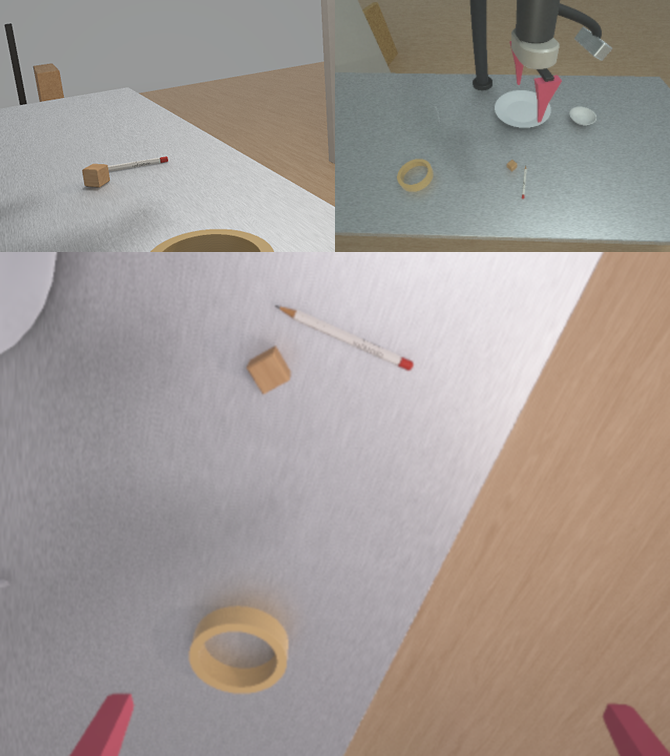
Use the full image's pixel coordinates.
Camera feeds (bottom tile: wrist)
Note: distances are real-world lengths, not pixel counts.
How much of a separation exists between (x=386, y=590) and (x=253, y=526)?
140mm

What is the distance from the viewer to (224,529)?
453 mm

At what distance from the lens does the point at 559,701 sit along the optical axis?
1622 mm

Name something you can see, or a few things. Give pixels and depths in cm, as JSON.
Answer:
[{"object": "pencil", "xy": [347, 337], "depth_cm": 36.4}, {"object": "block", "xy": [269, 369], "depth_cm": 35.8}]

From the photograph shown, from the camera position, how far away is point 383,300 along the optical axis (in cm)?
35.9

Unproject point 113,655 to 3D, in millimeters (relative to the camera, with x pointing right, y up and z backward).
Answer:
(-228, -155, -529)

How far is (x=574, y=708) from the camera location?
5.378ft

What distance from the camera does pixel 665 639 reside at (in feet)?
4.907

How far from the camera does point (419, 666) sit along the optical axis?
5.029ft

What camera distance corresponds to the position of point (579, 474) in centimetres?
121.7

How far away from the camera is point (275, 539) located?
460 mm

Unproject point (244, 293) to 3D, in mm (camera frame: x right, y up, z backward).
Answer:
(-63, 146, -353)
